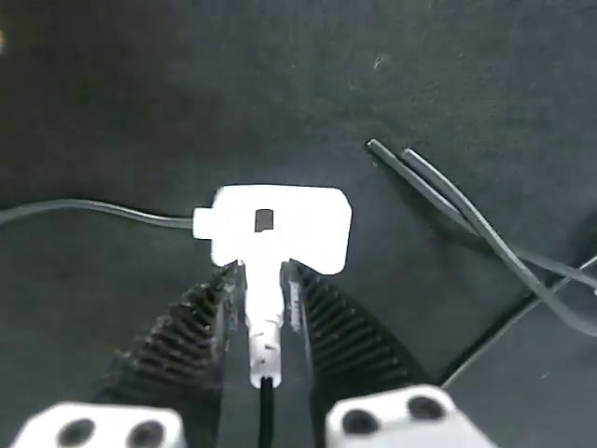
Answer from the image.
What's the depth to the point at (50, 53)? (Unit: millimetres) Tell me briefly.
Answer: Depth: 142 mm.
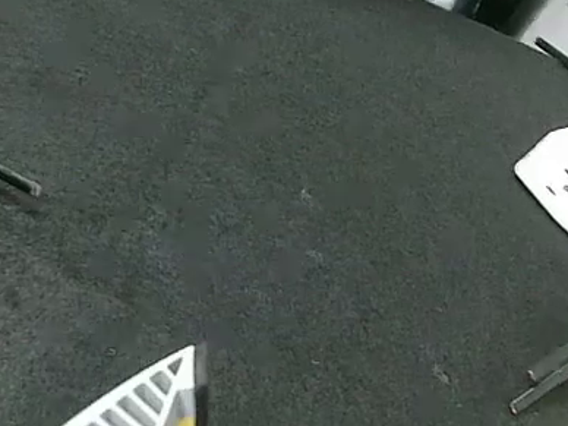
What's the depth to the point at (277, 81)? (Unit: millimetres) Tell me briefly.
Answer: Depth: 315 mm.
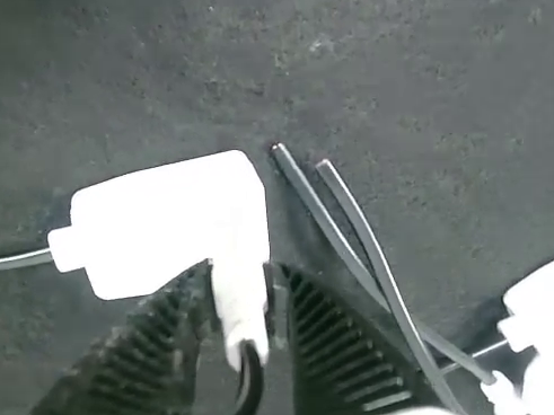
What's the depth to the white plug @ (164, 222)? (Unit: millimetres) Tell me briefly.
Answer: Depth: 127 mm.
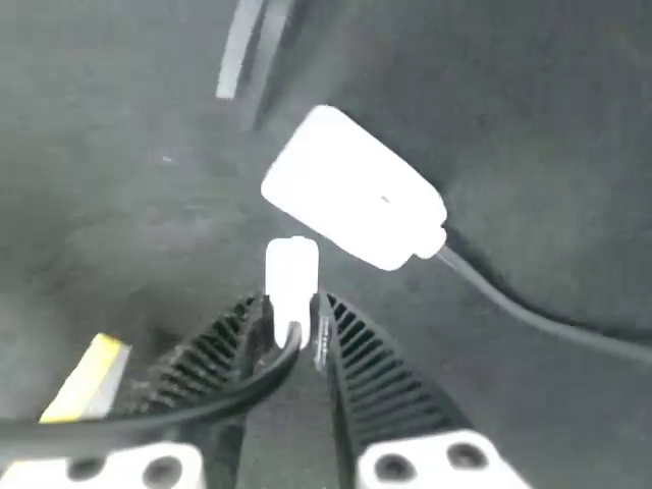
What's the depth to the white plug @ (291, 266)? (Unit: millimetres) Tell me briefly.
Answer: Depth: 131 mm.
